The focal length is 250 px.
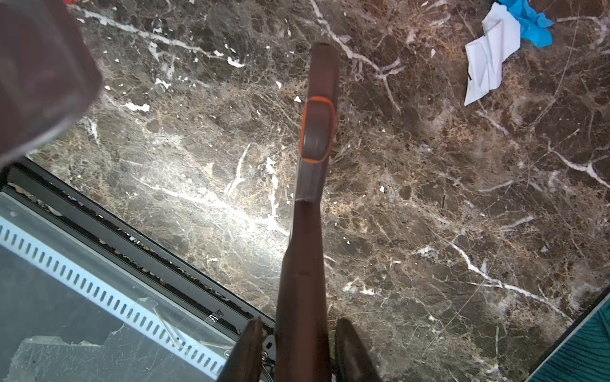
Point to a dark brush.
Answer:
[318, 124]

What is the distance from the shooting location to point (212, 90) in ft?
0.983

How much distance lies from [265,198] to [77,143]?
0.839ft

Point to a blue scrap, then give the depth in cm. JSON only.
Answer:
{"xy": [523, 19], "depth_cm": 27.5}

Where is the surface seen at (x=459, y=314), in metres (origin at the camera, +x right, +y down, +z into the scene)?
(0.211, 0.158, 0.343)

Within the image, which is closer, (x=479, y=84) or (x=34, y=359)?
(x=479, y=84)

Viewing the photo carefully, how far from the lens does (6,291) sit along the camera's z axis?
1.122 feet

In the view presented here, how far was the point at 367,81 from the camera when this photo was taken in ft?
0.974

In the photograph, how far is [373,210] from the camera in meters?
0.322

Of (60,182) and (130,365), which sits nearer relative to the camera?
(60,182)

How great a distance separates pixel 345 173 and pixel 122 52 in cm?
30.9

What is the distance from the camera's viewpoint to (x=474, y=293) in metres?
0.338

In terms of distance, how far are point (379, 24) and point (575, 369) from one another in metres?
0.529

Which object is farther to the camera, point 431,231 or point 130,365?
point 130,365

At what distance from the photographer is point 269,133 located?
307 mm

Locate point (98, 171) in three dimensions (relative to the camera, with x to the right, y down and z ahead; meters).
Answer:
(-0.276, -0.024, 0.316)

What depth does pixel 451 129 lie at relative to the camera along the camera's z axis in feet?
1.001

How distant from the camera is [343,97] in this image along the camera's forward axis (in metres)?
0.300

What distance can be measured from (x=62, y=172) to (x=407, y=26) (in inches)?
18.51

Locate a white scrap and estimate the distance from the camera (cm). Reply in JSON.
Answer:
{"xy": [490, 56], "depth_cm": 27.9}
